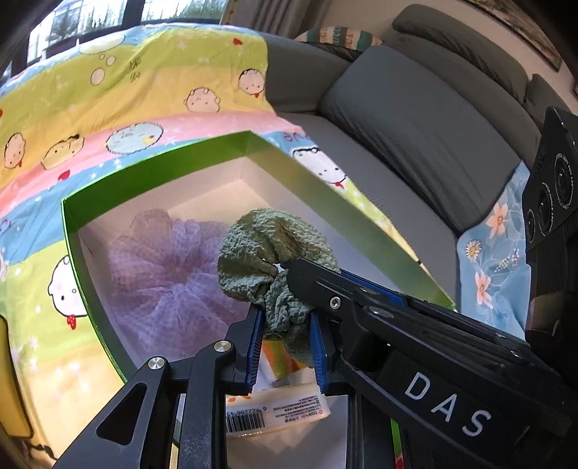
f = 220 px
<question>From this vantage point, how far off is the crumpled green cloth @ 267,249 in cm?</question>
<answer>11.6 centimetres</answer>
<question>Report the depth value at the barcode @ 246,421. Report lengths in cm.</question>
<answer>8.3 centimetres</answer>
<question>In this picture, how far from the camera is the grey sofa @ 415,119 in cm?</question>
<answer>42.9 centimetres</answer>
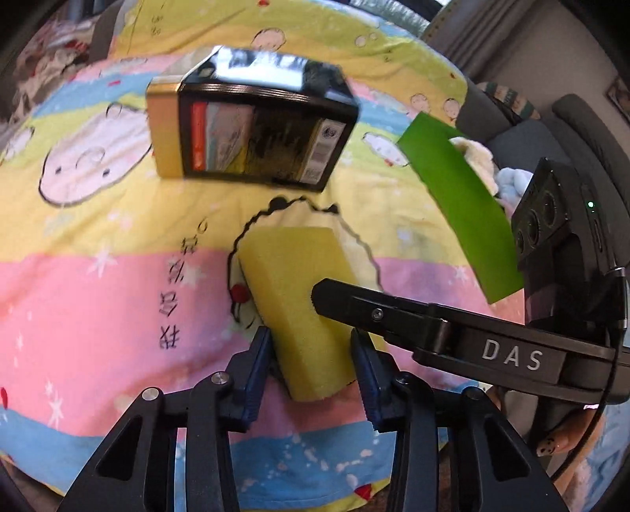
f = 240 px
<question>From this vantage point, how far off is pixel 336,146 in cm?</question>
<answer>15.7 centimetres</answer>
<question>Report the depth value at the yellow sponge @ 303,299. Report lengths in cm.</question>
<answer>11.4 centimetres</answer>
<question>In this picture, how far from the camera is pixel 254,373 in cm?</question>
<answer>8.0 centimetres</answer>
